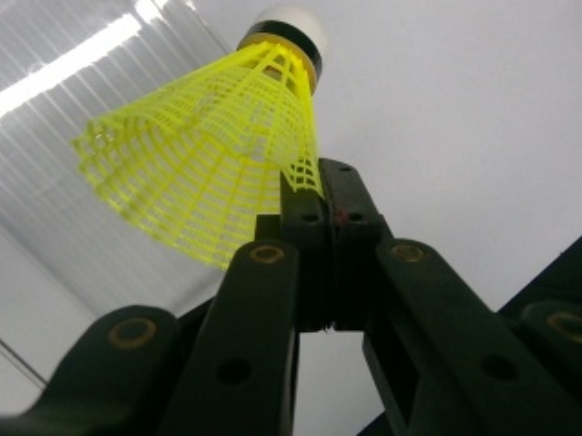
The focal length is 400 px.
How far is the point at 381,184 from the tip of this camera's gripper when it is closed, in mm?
170

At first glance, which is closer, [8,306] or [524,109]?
[8,306]

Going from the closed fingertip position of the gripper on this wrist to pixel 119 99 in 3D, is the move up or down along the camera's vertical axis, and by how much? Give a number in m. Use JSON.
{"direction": "up", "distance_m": 0.065}

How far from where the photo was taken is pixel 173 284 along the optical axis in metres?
0.25

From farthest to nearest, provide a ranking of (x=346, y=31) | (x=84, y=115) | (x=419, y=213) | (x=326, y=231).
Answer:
(x=419, y=213) > (x=346, y=31) > (x=84, y=115) > (x=326, y=231)

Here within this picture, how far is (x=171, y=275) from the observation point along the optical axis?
0.25 meters

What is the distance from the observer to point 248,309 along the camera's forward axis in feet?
0.21

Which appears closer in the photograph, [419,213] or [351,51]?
[351,51]

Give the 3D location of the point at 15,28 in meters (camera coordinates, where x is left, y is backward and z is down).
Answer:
(0.152, -0.218, -0.105)

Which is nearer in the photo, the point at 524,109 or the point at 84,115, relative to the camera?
the point at 84,115

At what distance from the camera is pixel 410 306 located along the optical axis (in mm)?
65

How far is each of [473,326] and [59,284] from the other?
0.24 m

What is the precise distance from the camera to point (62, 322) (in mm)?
237

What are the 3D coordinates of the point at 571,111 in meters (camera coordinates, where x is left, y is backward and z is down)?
(-0.210, -0.291, -0.080)

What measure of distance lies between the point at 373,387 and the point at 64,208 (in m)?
0.23

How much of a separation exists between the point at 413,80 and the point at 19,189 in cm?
25.3

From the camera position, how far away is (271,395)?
0.05 metres

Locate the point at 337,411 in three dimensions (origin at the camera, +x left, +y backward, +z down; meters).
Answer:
(-0.033, -0.277, 0.137)

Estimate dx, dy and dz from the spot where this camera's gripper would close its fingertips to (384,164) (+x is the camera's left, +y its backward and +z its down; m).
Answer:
(-0.057, -0.159, -0.032)

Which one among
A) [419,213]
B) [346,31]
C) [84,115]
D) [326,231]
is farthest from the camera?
[419,213]

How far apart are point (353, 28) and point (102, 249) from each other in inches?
8.24

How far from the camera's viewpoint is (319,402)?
27.4 centimetres

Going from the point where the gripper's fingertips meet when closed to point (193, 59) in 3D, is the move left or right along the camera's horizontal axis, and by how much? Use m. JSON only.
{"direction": "left", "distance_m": 0.064}

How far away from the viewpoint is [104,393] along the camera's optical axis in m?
0.05

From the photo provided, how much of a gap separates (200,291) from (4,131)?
144 millimetres

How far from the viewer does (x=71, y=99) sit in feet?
0.74

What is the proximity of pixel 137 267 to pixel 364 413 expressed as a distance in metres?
0.19
